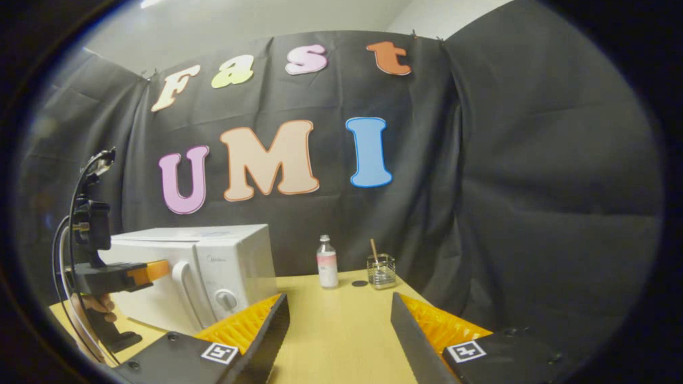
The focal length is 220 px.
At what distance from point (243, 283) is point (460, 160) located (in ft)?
3.039

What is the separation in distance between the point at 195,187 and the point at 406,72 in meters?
1.087

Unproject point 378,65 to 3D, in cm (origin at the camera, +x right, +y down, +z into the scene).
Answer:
(16.8, -67.5, 84.5)

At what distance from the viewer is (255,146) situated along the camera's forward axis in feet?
2.524

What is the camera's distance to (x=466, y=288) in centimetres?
80.7

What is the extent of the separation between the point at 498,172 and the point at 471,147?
183 millimetres

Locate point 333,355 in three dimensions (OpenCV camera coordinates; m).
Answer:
(-0.015, 0.332, 0.285)

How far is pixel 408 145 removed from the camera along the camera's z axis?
0.833 metres

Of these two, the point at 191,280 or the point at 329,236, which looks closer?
the point at 191,280

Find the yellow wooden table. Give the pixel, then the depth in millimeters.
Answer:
[341, 350], 303 millimeters

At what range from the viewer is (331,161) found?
0.797 m

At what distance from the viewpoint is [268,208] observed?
0.765m

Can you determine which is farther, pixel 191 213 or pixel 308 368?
pixel 191 213

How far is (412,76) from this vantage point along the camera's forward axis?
85.6 centimetres

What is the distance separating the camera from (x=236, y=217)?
74.9cm

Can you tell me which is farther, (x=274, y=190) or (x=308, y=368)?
(x=274, y=190)

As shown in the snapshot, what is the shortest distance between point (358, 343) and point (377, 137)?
76.4 cm

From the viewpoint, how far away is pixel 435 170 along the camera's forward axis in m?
0.846
